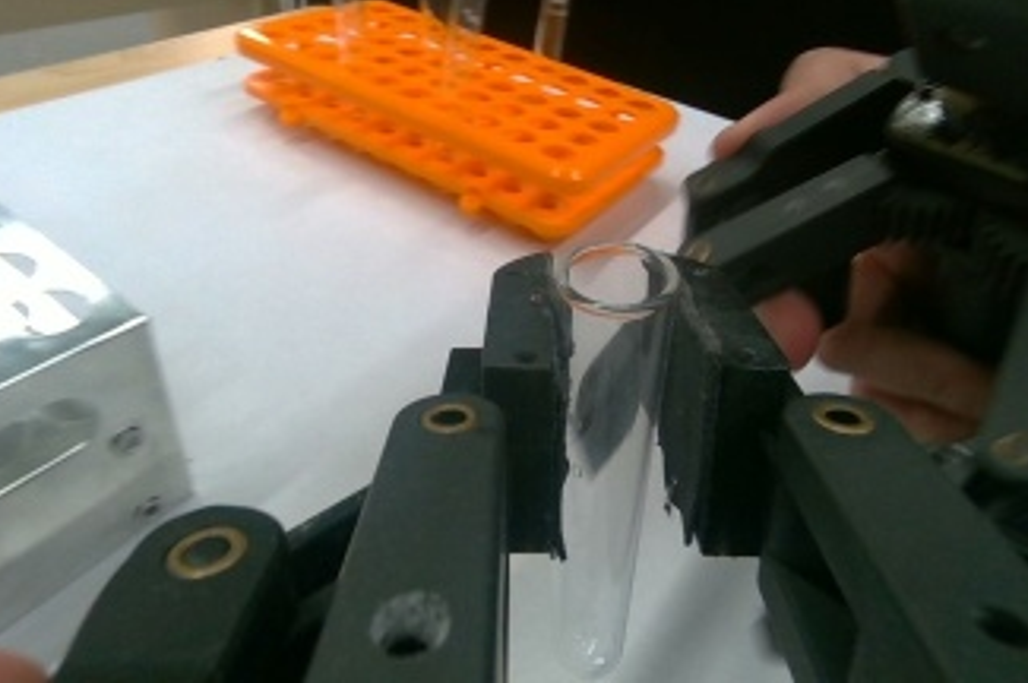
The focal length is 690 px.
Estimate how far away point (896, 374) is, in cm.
17.9
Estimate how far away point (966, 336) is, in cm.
17.2
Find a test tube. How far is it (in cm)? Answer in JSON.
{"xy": [615, 279], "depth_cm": 9.6}
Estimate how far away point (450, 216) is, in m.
0.363
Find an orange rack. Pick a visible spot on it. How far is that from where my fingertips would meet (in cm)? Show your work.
Where the fingertips would meet: at (596, 342), depth ≈ 11.2 cm
Orange rack: at (504, 124), depth ≈ 34.7 cm
Forward = object depth - fingertip depth = 34.7 - 11.2 = 23.5 cm
Right of the fingertips ≈ -2.4 cm
Down from the fingertips ≈ -9.6 cm
Distance = √(forward² + right² + down²) = √(23.5² + (-2.4)² + (-9.6)²) = 25.5 cm
